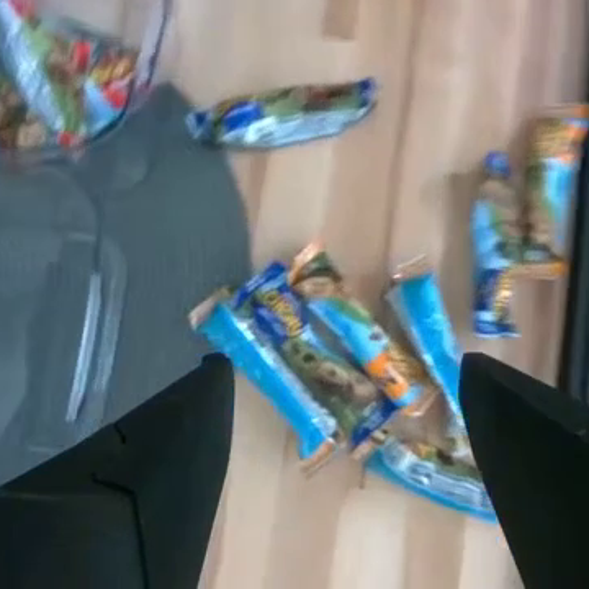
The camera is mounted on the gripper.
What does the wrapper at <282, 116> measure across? 0.034 m
